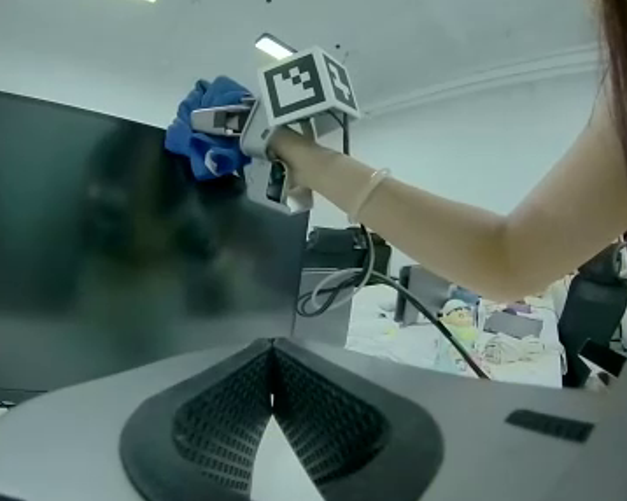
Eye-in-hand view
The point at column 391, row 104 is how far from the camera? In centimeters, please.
302.8 centimeters

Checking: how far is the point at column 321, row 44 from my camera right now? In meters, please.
2.603 meters

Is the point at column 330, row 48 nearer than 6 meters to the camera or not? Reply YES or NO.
YES

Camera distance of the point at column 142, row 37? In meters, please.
2.086 meters

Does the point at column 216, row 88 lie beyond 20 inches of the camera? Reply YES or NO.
NO

